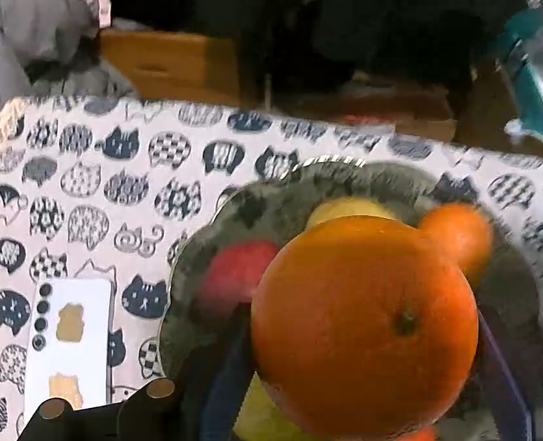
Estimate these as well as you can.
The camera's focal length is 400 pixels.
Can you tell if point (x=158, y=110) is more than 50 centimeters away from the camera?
No
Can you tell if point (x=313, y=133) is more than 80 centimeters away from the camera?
No
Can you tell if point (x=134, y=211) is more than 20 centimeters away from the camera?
Yes
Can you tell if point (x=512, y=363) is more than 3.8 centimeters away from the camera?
Yes
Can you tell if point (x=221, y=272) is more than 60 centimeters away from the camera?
No
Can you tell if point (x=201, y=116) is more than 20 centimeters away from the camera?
Yes
